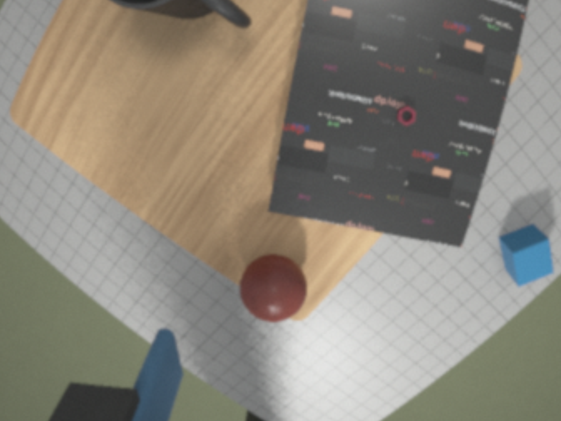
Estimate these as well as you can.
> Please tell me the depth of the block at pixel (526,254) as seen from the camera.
About 13.4 inches.
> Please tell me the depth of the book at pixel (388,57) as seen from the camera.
About 12.2 inches.
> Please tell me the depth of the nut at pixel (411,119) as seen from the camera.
About 12.5 inches.
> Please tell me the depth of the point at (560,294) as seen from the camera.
About 51.4 inches.
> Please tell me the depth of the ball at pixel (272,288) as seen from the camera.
About 13.7 inches.
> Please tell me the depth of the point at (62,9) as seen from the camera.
About 13.2 inches.
